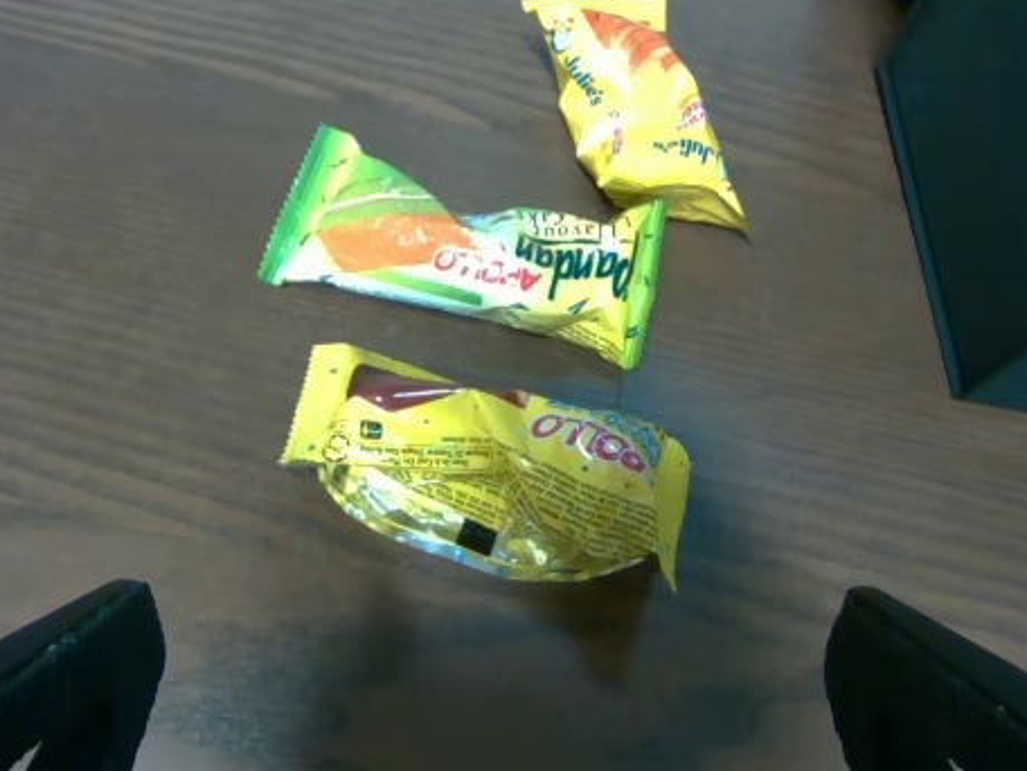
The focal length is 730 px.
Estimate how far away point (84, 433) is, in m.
0.205
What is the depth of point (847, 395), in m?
0.238
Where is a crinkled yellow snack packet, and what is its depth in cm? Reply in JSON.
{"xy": [647, 147], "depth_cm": 25.4}
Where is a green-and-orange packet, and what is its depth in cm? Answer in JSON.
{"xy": [541, 271], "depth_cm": 22.3}
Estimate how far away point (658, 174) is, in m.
0.251
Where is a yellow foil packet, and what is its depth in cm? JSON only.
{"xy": [525, 485], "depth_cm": 18.4}
